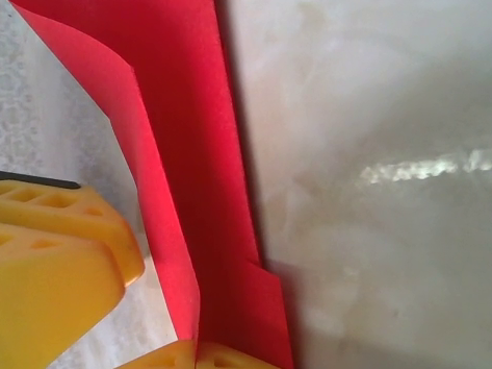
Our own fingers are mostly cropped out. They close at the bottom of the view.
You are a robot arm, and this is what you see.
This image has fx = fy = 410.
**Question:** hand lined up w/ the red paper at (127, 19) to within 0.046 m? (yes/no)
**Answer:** no

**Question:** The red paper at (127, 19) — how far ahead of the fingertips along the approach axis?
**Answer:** The red paper at (127, 19) is 40 mm ahead.

